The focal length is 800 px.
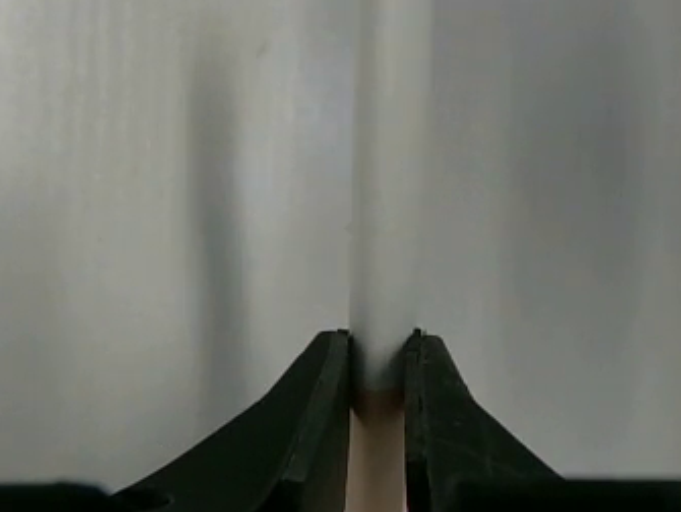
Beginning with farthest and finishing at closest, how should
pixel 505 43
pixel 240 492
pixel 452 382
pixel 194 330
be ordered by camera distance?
pixel 505 43 > pixel 194 330 > pixel 452 382 > pixel 240 492

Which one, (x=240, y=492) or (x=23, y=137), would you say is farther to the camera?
(x=23, y=137)

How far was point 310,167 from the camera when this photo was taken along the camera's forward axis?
0.772ft

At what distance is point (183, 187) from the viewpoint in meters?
0.218

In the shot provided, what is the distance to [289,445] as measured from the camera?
0.305 feet

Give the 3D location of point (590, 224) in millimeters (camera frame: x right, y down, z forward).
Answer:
(93, -12, 288)

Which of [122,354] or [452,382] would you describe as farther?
[122,354]

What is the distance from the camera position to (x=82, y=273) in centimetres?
20.7

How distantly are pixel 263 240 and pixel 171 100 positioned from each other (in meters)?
0.045

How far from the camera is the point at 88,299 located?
0.681 feet

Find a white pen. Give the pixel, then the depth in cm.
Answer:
(391, 92), 12.8 cm

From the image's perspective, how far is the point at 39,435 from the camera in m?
0.203

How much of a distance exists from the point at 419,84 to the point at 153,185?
0.105m

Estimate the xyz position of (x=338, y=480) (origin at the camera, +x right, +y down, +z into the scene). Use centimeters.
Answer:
(0.0, 3.5, 12.5)

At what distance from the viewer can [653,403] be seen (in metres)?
0.306

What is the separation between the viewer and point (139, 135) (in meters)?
0.213

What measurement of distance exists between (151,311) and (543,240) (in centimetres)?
13.9

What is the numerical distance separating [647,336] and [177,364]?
0.185 m
